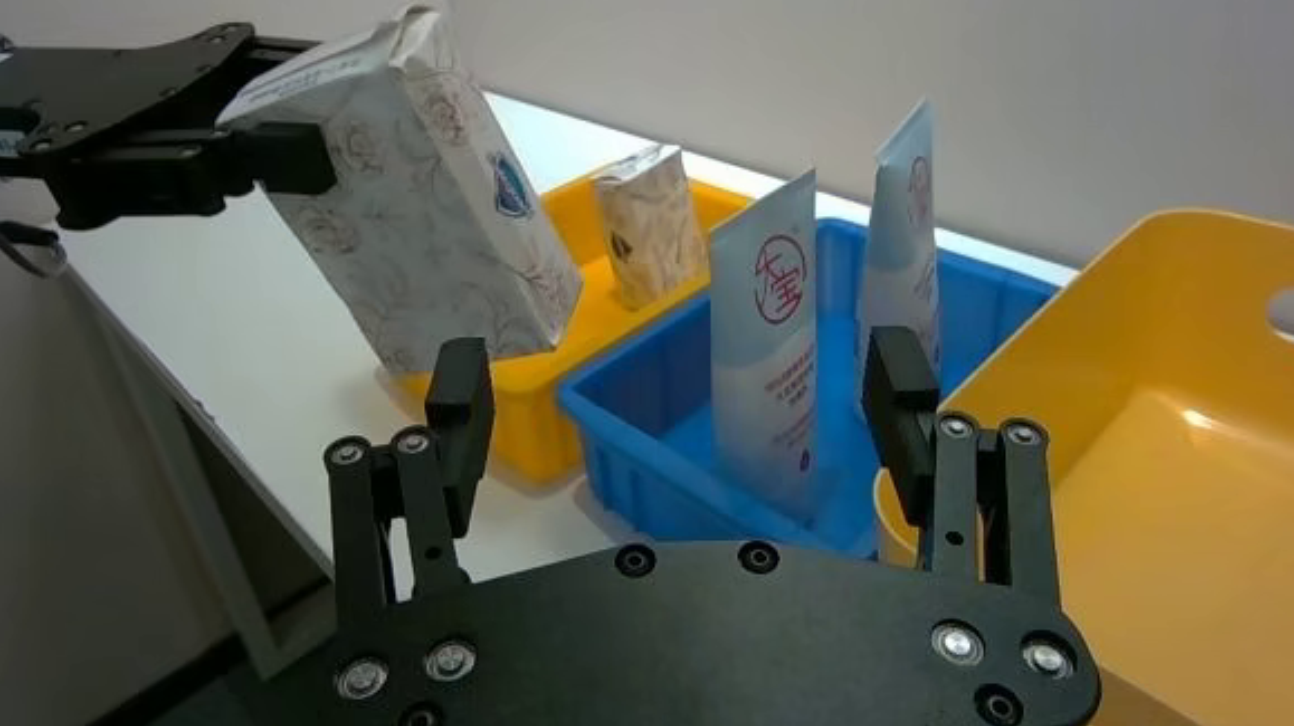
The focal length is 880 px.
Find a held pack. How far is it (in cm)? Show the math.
Position in the image: (427, 206)
Edge pixels: (314, 262), (514, 153)
Size in pixels = sqrt((514 - 314)**2 + (262 - 153)**2) = 228 px
Actual size ~ 6.9 cm
Distance from the camera = focal length * actual size / size in pixels = 880 * 6.9 / 228 = 26.6 cm
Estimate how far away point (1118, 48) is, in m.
0.513
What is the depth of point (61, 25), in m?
0.788
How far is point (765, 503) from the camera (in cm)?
38.8
